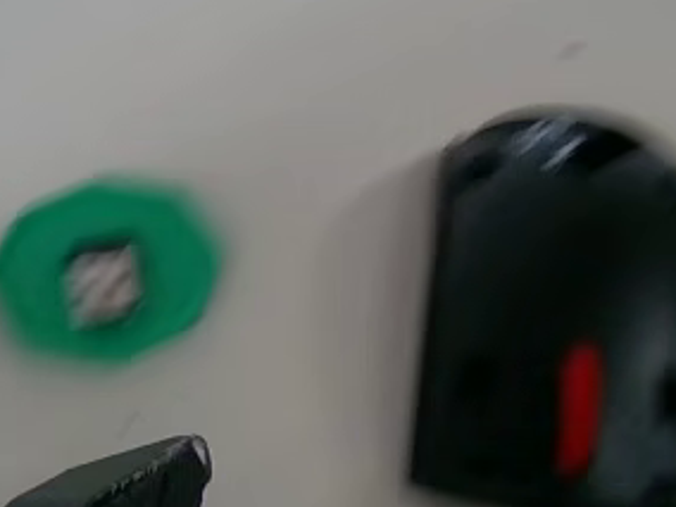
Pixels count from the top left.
the green disc at x=101, y=267 depth estimate - 20.3 cm.
the spot at x=501, y=370 to the green disc at x=101, y=267 dist - 8.9 cm.
the spot at x=343, y=393 observed depth - 18.9 cm.
Distance (the spot at x=403, y=429, the spot at x=598, y=365) - 4.2 cm.
front-most of the spot at x=486, y=305, the spot at x=203, y=220 - The spot at x=486, y=305.
camera-to-spot at x=501, y=370 distance - 16.7 cm.
the spot at x=598, y=365 observed depth - 16.3 cm.
the spot at x=91, y=470 distance from lens - 8.9 cm.
